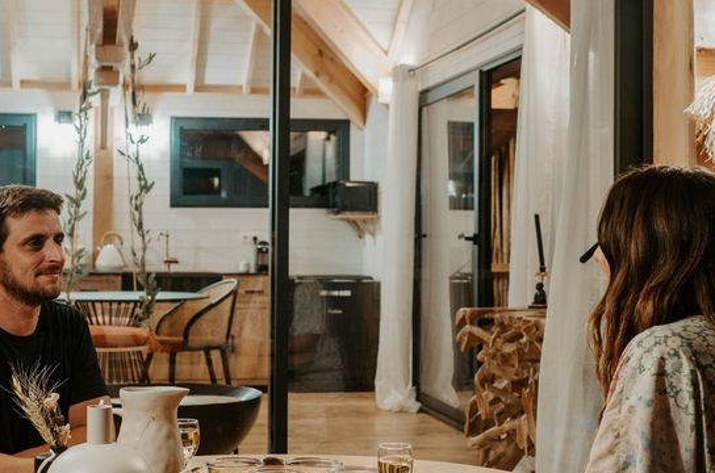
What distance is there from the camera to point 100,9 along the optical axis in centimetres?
395

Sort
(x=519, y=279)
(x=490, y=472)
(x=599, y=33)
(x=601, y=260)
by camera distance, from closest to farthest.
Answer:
(x=601, y=260) < (x=490, y=472) < (x=599, y=33) < (x=519, y=279)

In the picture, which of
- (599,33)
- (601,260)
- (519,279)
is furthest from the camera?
(519,279)

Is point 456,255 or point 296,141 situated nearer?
point 296,141

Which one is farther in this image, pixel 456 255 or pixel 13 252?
pixel 456 255

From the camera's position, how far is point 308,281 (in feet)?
12.8

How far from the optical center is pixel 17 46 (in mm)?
5654

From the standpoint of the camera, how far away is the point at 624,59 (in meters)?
3.21

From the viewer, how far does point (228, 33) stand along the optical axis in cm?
442

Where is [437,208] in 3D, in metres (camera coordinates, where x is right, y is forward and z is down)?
(0.41, 5.40, -0.15)

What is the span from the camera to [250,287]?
3.35 m

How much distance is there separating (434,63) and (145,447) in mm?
3870

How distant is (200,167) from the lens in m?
3.70

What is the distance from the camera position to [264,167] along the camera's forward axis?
3.37 metres

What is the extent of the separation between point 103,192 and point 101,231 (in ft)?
0.68

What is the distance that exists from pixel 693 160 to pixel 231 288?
1.56 metres

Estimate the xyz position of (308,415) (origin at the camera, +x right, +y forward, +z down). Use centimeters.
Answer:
(-18, 370, 64)

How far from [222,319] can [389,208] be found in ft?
6.25

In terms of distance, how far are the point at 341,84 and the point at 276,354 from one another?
165cm

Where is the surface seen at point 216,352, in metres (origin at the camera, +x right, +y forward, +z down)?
(-0.47, 3.43, 0.39)

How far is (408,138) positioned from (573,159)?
5.56 ft

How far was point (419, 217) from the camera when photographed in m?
5.39

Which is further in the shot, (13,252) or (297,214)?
(297,214)
